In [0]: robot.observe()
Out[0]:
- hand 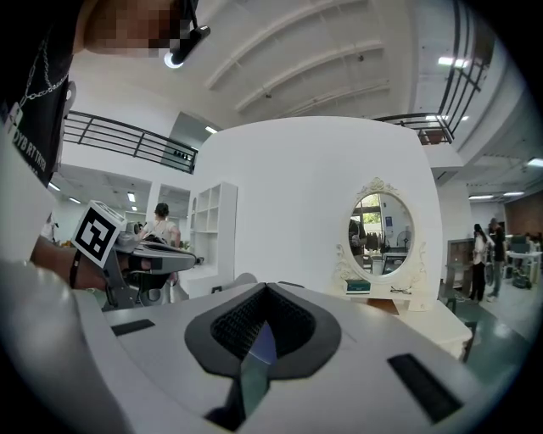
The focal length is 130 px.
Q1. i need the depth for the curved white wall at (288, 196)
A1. About 120 centimetres.

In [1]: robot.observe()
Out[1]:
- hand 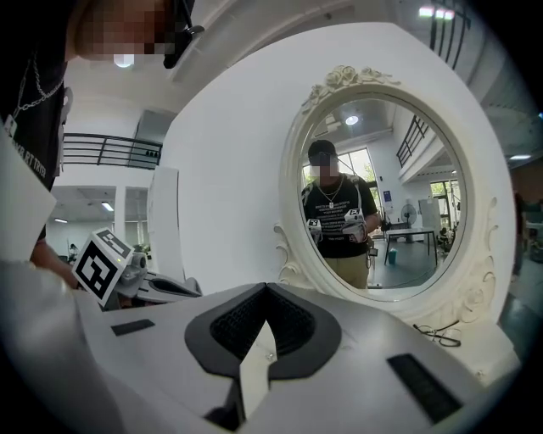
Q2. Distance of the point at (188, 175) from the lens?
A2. Somewhere near 96 centimetres.

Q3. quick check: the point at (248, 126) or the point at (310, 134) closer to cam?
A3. That would be the point at (310, 134).

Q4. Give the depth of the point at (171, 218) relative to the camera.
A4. It's about 111 centimetres away.

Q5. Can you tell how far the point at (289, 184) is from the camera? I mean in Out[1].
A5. 36 centimetres, roughly.

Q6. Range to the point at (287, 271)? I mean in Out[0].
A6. Close to 112 centimetres.

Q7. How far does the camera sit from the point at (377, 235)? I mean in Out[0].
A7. About 73 centimetres from the camera.

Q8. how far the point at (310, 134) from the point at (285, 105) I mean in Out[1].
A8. 19 centimetres

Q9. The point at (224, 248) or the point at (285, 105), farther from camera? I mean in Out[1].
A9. The point at (224, 248) lies farther out.

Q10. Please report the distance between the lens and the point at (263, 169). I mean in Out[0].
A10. 145 centimetres.

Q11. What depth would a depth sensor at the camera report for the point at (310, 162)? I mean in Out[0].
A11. I'd say 110 centimetres.

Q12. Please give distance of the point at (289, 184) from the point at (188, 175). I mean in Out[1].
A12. About 100 centimetres, straight-line.

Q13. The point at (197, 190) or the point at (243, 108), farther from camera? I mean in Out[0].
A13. My answer is the point at (243, 108).

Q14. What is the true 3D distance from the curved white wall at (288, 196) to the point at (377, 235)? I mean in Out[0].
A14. Somewhere around 81 centimetres.

